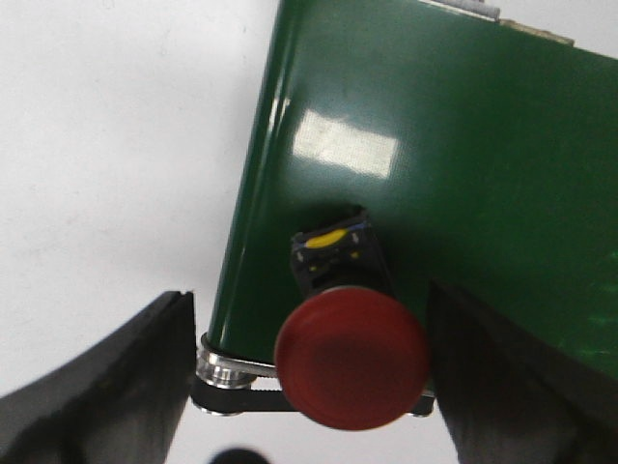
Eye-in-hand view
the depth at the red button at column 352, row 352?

Depth: 12.1 centimeters.

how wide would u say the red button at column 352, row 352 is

4.0 centimeters wide.

